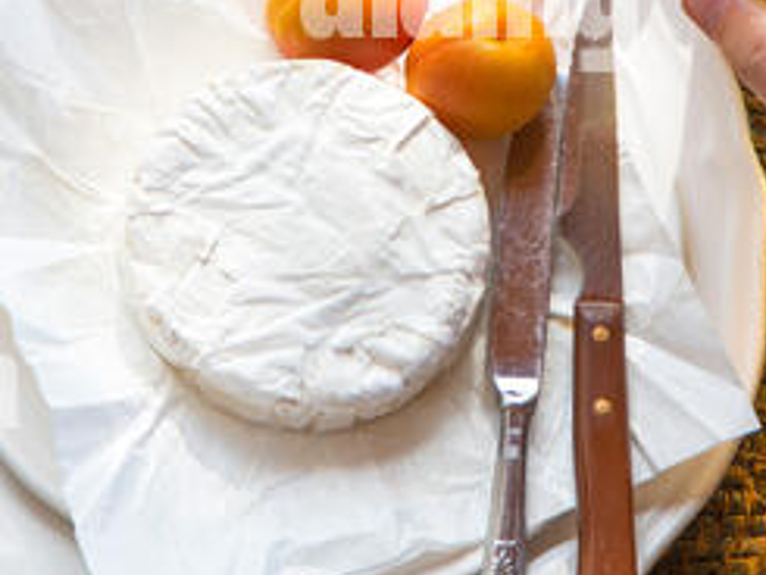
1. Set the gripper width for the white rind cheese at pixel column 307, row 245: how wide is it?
10.7 centimetres
